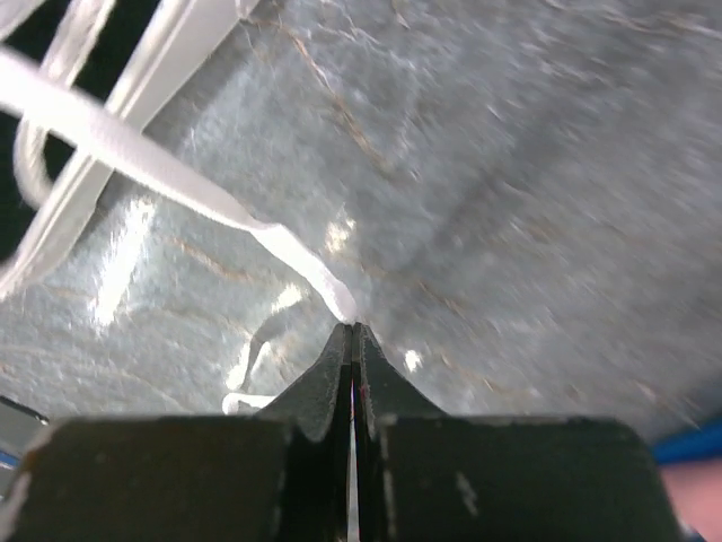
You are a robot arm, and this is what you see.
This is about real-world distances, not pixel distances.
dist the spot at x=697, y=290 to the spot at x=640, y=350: 0.03 m
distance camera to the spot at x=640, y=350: 0.17 m
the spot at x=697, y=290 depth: 0.15 m
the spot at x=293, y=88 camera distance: 0.13 m
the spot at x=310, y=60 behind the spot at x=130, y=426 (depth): 0.09 m
